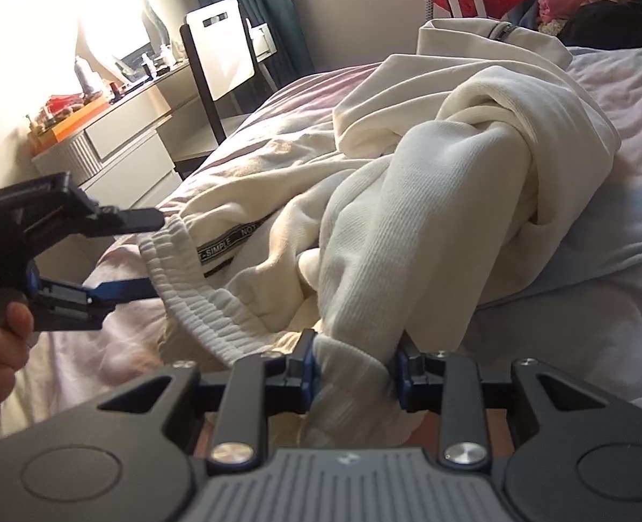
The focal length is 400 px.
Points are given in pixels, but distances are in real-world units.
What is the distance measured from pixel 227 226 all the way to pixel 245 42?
4.789 ft

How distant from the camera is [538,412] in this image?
0.06 metres

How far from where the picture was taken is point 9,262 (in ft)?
0.64

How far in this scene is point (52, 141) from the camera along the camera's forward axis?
3.439 ft

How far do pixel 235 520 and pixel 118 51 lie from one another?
1904mm

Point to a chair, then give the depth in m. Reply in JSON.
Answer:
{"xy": [225, 55], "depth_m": 1.348}

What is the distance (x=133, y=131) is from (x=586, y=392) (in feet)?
4.63

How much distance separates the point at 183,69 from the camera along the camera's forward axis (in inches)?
52.37

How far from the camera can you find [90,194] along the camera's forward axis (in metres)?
1.10

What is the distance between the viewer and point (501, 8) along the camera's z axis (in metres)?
1.02

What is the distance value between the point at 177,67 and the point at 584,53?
1.34 m

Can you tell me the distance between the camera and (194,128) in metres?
1.78

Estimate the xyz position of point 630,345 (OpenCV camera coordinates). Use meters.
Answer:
(0.174, 0.050, 0.173)

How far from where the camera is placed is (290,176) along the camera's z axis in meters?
0.29

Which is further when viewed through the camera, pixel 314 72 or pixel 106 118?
pixel 314 72

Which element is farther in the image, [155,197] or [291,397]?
[155,197]

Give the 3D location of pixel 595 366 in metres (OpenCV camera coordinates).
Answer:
(0.148, 0.060, 0.176)

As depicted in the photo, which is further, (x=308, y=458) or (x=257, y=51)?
(x=257, y=51)
